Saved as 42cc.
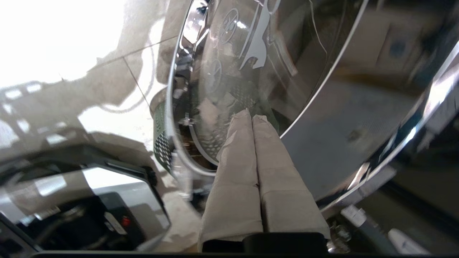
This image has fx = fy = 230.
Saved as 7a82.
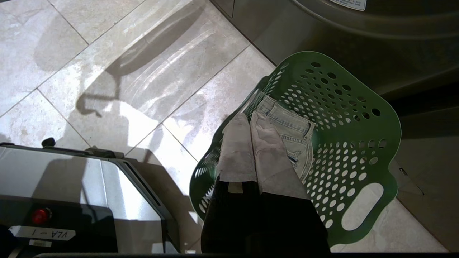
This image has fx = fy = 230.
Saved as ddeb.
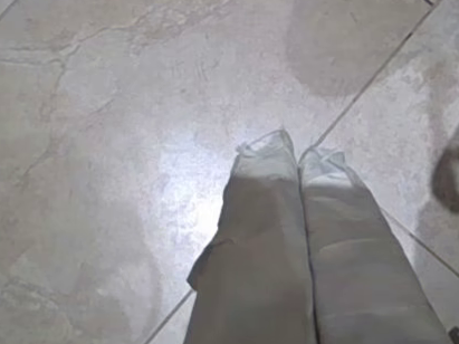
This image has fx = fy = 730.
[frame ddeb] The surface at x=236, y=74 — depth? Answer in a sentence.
In camera coordinates, the surface at x=236, y=74 has a depth of 75.9 centimetres.

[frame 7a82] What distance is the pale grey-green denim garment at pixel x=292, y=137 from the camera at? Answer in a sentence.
Seen from the camera, the pale grey-green denim garment at pixel x=292, y=137 lies at a depth of 64.6 centimetres.

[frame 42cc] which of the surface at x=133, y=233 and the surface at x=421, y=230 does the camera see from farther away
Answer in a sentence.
Of the surface at x=133, y=233 and the surface at x=421, y=230, the more distant from the viewpoint is the surface at x=133, y=233.

